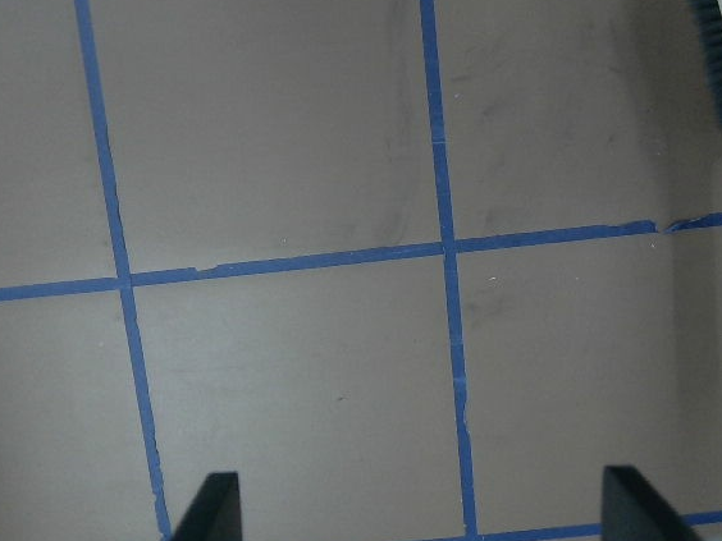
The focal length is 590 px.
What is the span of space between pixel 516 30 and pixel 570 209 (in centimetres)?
13.4

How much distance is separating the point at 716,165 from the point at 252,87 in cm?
34.2

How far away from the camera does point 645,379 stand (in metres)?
0.45

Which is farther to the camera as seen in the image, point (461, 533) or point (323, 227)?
point (461, 533)

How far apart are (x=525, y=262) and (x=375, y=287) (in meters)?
0.11

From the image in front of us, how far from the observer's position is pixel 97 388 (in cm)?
46.7

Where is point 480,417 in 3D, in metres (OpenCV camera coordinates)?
(0.094, 0.115, 0.461)

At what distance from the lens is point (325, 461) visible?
1.547 ft

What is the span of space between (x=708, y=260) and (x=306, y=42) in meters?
0.34

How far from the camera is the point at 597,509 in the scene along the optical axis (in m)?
0.47

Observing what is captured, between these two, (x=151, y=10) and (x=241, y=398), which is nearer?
(x=151, y=10)

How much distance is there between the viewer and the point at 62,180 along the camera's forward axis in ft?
1.45

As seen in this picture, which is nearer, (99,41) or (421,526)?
(99,41)

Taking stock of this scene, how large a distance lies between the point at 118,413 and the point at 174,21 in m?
0.30

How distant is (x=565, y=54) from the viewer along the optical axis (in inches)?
16.35

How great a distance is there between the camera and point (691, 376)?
450 millimetres

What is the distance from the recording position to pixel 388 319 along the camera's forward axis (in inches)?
17.77

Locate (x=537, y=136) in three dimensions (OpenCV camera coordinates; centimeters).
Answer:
(12.8, -9.8, 42.5)

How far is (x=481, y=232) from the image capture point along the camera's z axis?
0.44 meters

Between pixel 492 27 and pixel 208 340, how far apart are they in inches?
12.28

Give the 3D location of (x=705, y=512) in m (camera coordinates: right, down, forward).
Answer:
(0.277, 0.195, 0.467)
